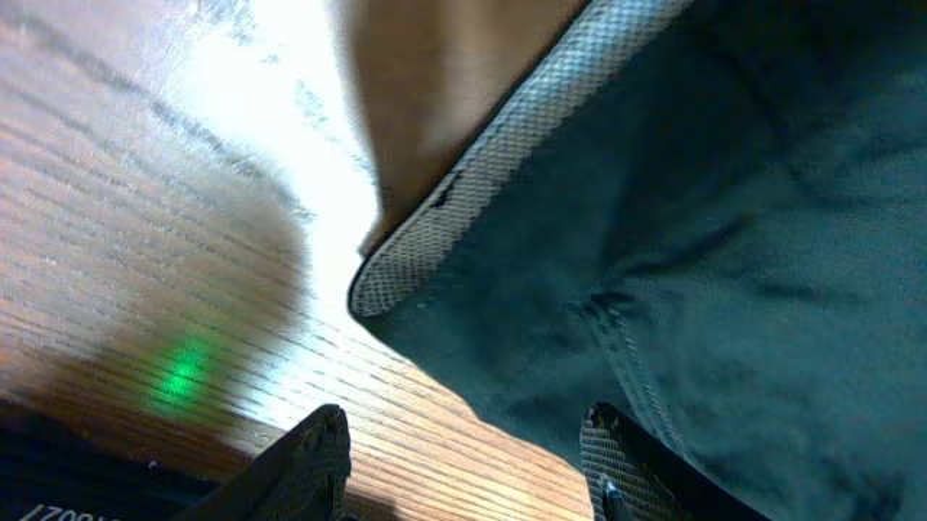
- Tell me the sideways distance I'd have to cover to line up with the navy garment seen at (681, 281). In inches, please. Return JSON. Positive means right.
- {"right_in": 2.4}
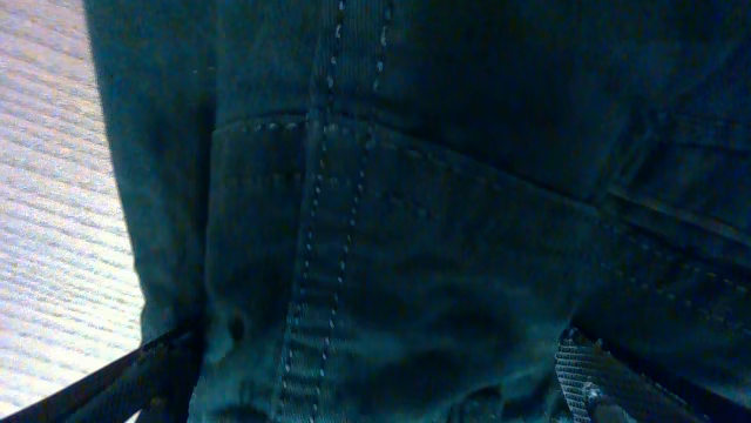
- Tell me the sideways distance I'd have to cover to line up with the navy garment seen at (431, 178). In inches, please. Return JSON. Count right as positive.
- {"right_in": 0.5}
